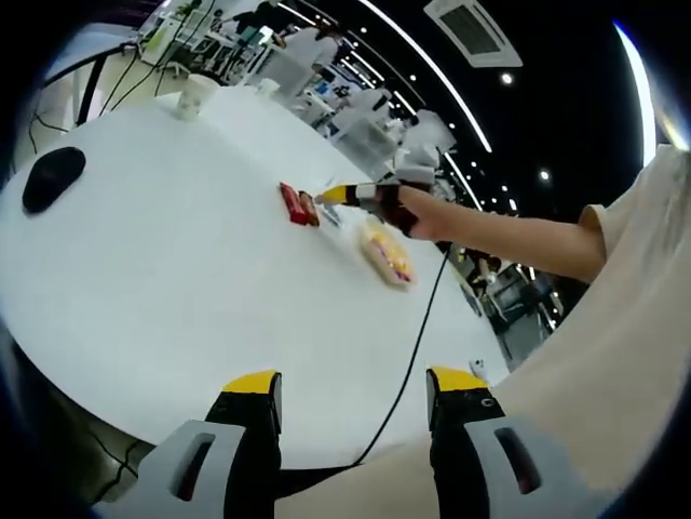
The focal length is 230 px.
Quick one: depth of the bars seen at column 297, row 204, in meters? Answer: 0.393 meters
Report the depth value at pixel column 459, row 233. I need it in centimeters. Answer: 31.6 centimeters
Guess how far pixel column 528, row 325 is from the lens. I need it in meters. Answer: 4.345 meters
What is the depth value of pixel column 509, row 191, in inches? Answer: 163.4 inches
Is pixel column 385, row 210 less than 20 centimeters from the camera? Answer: no
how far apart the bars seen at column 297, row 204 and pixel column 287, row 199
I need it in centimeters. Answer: 2.2 centimeters
